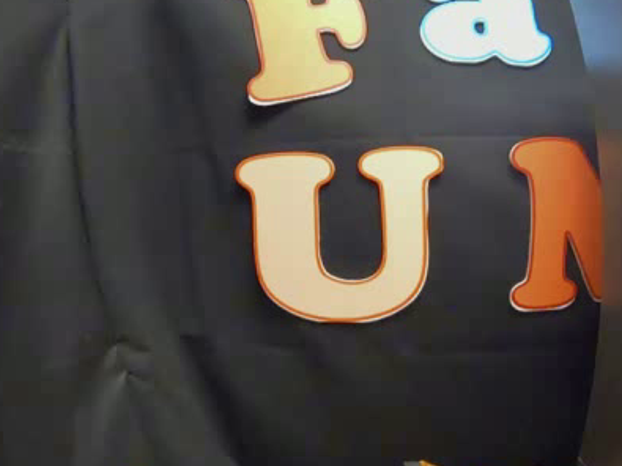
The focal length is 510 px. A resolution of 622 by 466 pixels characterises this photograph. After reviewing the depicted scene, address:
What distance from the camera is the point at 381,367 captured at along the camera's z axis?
2.660 ft

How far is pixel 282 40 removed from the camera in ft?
2.723

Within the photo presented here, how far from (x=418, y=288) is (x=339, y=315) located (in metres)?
0.138

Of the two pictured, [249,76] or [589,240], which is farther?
[249,76]

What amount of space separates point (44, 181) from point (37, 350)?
0.988ft

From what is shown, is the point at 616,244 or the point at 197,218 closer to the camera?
the point at 616,244

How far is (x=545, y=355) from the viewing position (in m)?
0.758

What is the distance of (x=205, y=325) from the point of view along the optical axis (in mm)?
872

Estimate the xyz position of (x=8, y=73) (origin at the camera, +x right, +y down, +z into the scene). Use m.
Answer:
(-0.464, -0.289, 0.646)

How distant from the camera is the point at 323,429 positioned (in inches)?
33.03

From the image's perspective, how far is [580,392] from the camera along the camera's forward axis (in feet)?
2.446

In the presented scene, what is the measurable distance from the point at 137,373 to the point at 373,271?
45.9cm

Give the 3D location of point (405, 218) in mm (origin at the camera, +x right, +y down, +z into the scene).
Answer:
(151, -27, 791)

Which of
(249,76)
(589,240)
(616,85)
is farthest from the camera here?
(249,76)

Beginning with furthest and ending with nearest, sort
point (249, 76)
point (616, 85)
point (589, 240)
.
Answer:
point (249, 76)
point (589, 240)
point (616, 85)

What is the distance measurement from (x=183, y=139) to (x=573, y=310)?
755mm

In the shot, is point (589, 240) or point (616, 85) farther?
point (589, 240)

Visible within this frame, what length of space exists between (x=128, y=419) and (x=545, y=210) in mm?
802

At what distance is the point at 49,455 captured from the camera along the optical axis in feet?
1.913

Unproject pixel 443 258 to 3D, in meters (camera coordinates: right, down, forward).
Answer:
(0.212, 0.046, 0.784)

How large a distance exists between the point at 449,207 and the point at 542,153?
18.7cm

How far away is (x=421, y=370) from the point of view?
79.9 cm

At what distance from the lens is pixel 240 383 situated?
86.1 centimetres
